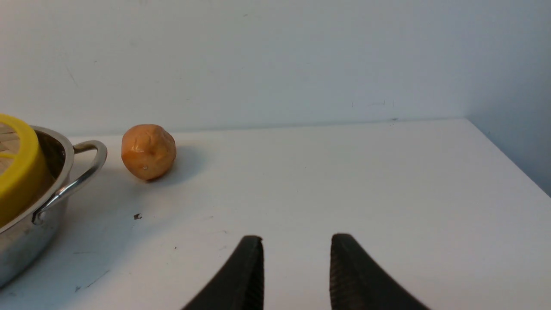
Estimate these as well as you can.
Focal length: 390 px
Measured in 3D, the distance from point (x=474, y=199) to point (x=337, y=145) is 18 cm.
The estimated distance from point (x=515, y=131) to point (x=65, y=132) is 69 cm.
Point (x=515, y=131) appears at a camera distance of 61 cm.
